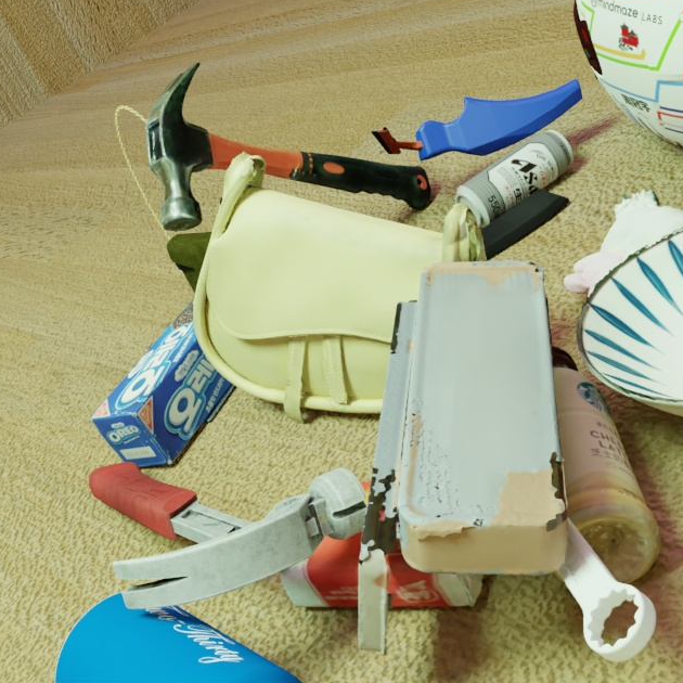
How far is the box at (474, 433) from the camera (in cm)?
52.2
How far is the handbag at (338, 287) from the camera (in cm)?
70.3
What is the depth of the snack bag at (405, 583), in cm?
56.5
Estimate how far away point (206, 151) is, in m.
0.843
